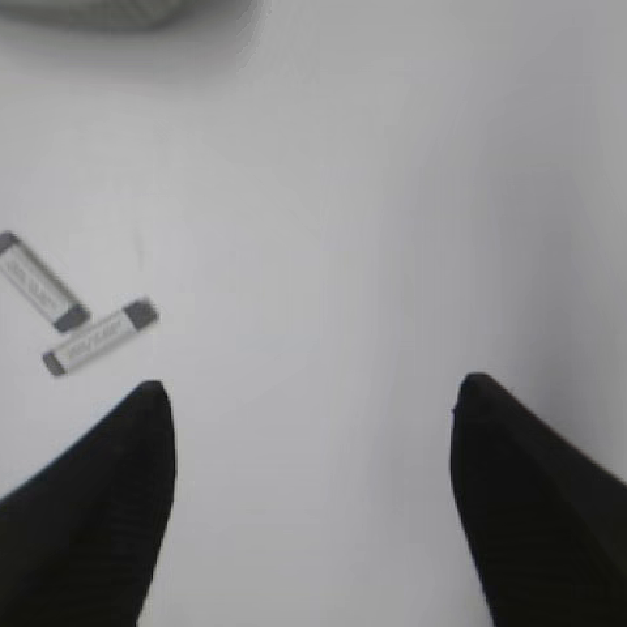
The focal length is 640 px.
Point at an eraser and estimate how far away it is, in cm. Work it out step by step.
Position in the image: (13, 257)
Opposite edges: (23, 295), (49, 271)
Size in pixels = sqrt((49 - 23)**2 + (295 - 271)**2) = 35 px
Physical size ~ 1.8 cm
Distance from the camera = focal length * physical size / size in pixels = 640 * 1.8 / 35 = 32.9 cm
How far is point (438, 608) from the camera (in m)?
0.38
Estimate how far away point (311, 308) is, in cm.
35.8
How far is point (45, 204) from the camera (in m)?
0.34
